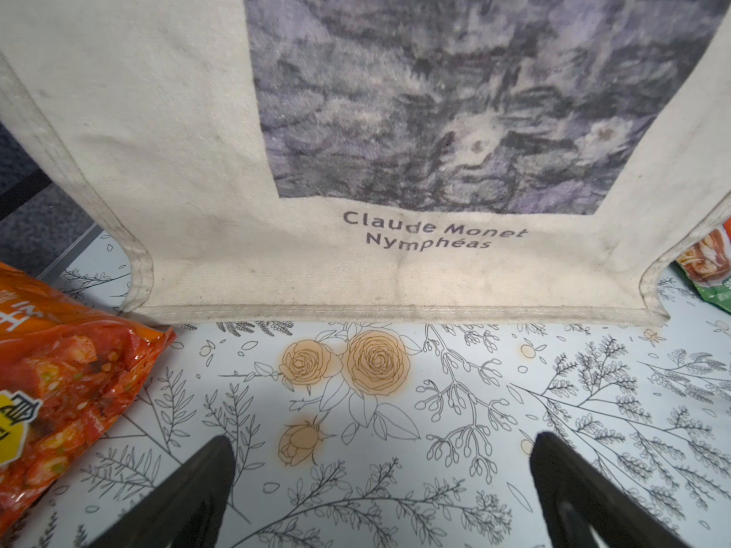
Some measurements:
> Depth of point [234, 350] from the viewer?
Around 17.9 cm
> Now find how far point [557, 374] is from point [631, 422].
Around 4.3 cm
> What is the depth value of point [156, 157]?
Around 13.0 cm
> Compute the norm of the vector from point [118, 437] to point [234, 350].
Around 5.9 cm
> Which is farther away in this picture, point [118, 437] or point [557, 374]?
Point [557, 374]
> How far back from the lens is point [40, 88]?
Around 11.0 cm
